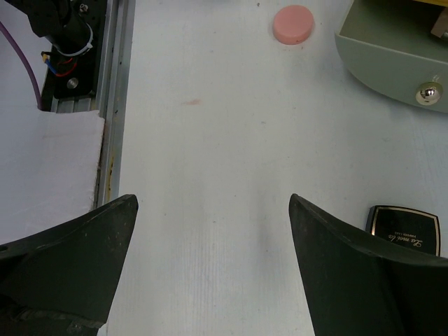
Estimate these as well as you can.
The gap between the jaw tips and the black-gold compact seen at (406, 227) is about 24.3 cm.
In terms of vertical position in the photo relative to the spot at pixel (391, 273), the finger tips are further up.
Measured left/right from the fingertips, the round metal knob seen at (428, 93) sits 21.2 cm to the right.
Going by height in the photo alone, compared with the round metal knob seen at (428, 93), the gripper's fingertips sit lower.
